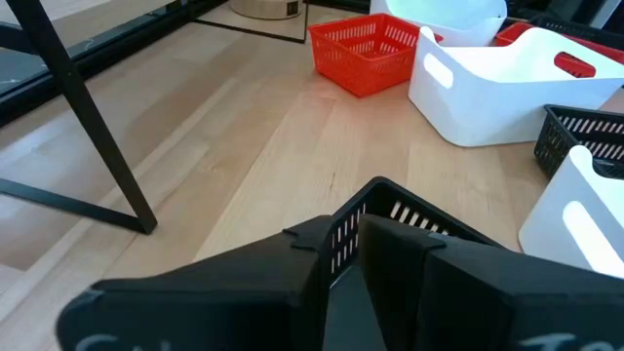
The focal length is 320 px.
**If the image is split into two equal columns numbered 0 and 1 from the right, which holds the white basket at 482,88, column 1 or column 0? Format: JSON**
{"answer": "column 0"}

**Starting from the centre of the picture, which direction leads away from the white basket at 482,88, left or right? Format: JSON**
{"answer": "left"}

